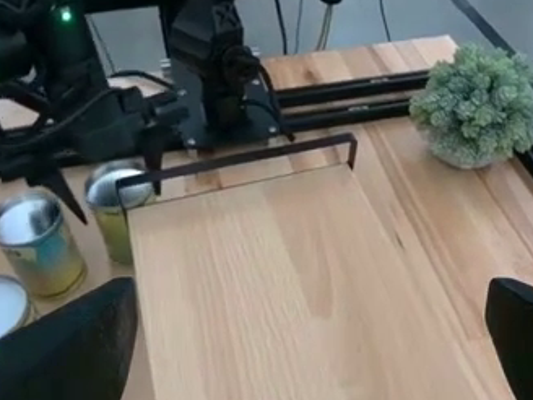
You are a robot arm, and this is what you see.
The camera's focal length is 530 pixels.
In the pointing direction, the distance still to close between the jaws and the can at (31, 233) is 35.5cm.
Compared with the jaws, the can at (31, 233) is off to the left.
